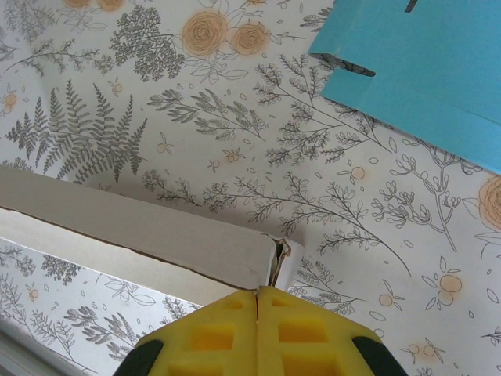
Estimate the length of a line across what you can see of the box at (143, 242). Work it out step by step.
True size: about 3.9 cm
Edge pixels: (133, 282), (153, 204)
Size in pixels = sqrt((153 - 133)^2 + (282 - 204)^2) = 81 px
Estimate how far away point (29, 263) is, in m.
0.283
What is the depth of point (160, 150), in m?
0.260
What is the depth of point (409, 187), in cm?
21.1
